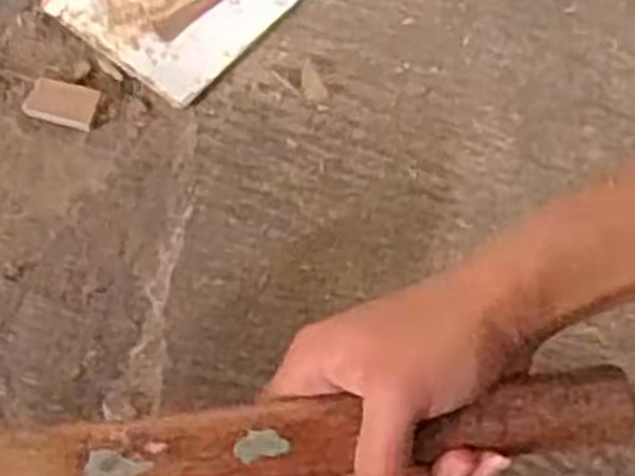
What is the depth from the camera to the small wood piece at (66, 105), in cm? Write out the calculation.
Edges: (26, 95), (97, 114)
Physical size across the view ~ 4.4 cm
Apparent size = sqrt((97 - 26)**2 + (114 - 95)**2) = 73 px
Focal length ~ 980 px
Depth = focal length * physical size / apparent size = 980 * 4.4 / 73 = 59.1 cm
